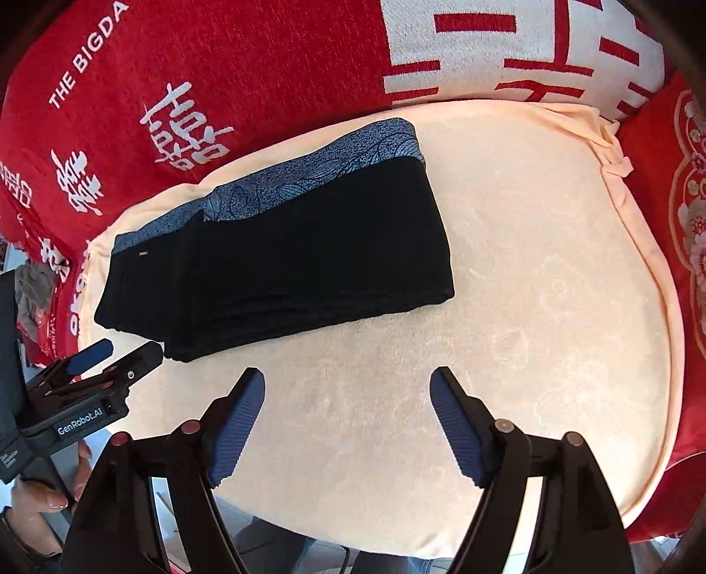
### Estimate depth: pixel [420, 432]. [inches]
7.5 in

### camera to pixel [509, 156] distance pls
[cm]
19.8 cm

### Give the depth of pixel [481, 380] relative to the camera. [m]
0.182 m

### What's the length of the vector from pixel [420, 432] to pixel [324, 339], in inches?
4.4 in

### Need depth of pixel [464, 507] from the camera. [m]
0.169 m

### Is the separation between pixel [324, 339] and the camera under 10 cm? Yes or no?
No

